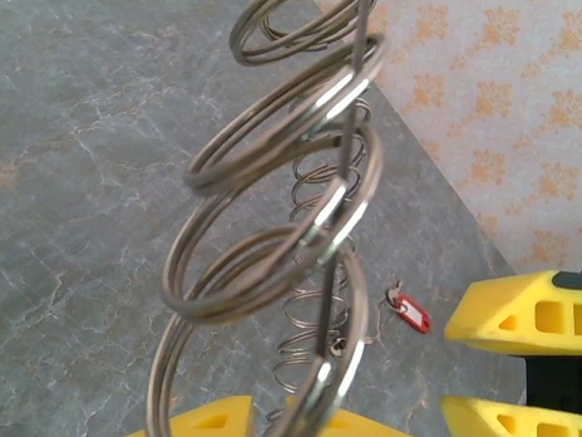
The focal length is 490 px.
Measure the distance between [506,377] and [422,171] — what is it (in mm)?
276

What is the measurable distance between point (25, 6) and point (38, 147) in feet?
0.458

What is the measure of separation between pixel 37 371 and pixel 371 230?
35.0 centimetres

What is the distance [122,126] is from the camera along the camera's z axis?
37.0 cm

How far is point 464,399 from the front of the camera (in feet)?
0.519

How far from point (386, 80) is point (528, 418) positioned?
0.695 m

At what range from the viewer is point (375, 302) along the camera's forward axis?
1.479 feet

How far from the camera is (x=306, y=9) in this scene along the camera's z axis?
0.727 metres

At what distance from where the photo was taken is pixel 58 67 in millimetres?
362

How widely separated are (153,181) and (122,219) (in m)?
0.047

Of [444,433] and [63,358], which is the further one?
[444,433]

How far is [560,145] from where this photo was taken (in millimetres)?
671

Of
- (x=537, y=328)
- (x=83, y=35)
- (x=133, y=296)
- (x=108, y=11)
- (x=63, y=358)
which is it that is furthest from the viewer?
(x=108, y=11)

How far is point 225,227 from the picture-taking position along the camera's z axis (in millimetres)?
380

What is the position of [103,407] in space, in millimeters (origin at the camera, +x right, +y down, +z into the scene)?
(-99, 100, 251)

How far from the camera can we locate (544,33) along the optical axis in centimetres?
65.4

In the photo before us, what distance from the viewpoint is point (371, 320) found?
43.2cm

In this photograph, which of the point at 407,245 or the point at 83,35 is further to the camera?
the point at 407,245

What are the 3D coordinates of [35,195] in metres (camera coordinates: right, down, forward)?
(-0.156, -0.014, 0.293)

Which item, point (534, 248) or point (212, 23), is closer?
point (212, 23)

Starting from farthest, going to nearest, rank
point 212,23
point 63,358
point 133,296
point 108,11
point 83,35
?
point 212,23
point 108,11
point 83,35
point 133,296
point 63,358

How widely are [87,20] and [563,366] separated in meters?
0.417

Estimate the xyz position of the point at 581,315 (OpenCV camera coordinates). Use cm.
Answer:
(9.7, 3.3, 16.9)
